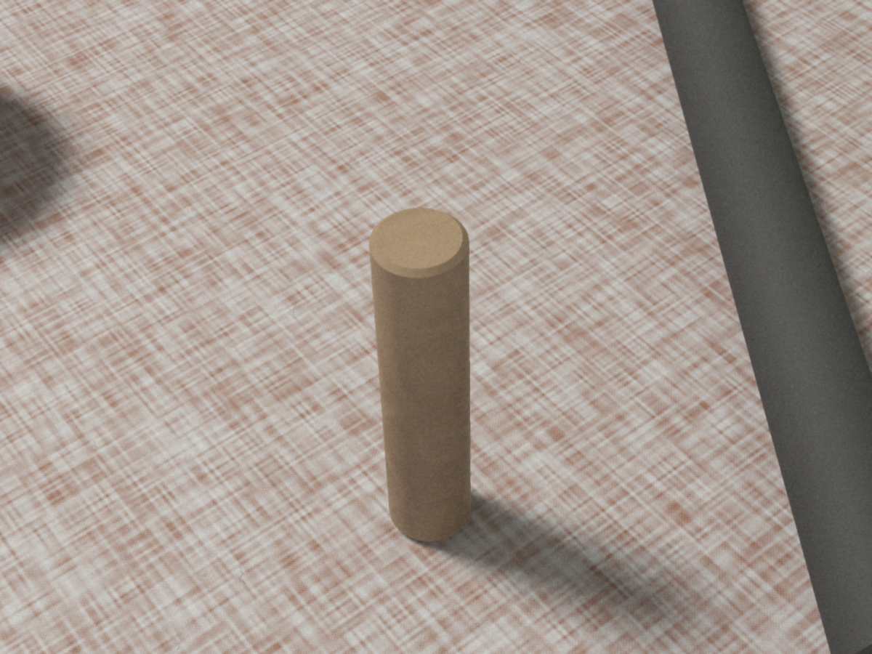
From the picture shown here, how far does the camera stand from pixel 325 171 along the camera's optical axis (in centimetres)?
40.5

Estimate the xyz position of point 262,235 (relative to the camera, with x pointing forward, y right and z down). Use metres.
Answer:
(0.389, -0.046, -0.024)

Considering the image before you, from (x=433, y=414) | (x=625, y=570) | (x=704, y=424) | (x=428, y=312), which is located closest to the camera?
(x=428, y=312)

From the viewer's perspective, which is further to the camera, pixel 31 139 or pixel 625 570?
pixel 31 139

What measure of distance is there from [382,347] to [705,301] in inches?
4.70

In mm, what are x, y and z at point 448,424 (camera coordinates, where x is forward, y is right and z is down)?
(293, 3, 20)

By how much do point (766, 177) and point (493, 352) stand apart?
0.264ft

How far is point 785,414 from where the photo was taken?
0.319 meters

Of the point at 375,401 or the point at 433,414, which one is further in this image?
the point at 375,401

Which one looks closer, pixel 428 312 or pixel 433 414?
pixel 428 312

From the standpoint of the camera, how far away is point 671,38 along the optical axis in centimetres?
41.5

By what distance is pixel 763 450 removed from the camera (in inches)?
13.26

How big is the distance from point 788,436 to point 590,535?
0.158 feet

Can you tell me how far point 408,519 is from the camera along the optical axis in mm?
317

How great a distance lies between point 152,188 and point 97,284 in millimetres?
38

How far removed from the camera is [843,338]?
32.7 cm

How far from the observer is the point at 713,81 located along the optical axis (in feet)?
1.282

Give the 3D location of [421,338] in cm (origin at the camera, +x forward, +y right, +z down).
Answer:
(27.2, -0.3, 0.2)

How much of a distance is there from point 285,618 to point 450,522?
4.1 centimetres

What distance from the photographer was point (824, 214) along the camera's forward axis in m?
0.390

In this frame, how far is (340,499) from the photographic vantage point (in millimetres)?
330

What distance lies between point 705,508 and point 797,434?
28 mm

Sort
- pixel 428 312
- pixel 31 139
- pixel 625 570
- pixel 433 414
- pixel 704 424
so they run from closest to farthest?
pixel 428 312 < pixel 433 414 < pixel 625 570 < pixel 704 424 < pixel 31 139
